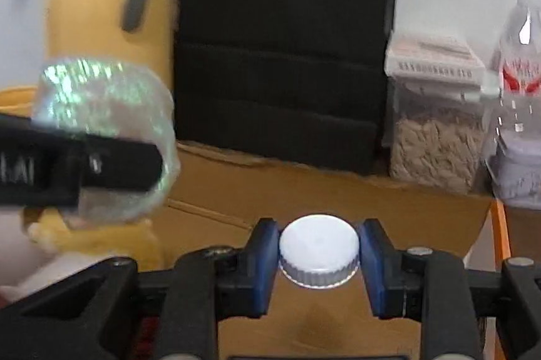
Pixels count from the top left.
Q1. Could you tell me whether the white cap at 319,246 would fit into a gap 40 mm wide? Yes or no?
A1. yes

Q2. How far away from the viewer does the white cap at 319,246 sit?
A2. approx. 123 mm

